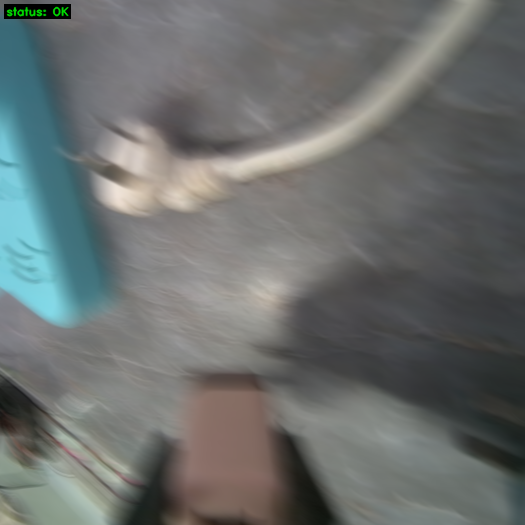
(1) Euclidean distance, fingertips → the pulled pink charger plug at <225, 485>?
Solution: About 2.7 cm
